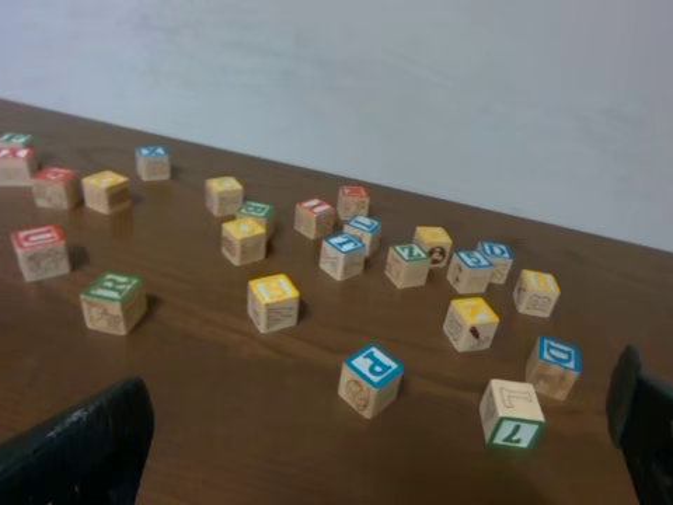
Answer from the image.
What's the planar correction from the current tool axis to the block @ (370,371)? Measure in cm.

1 cm to the left / 12 cm down

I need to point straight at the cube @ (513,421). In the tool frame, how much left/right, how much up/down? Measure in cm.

8 cm to the right / 14 cm down

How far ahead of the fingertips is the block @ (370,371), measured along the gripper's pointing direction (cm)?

16 cm

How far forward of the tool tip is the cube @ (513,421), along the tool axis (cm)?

14 cm

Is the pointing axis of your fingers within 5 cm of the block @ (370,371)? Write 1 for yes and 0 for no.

0

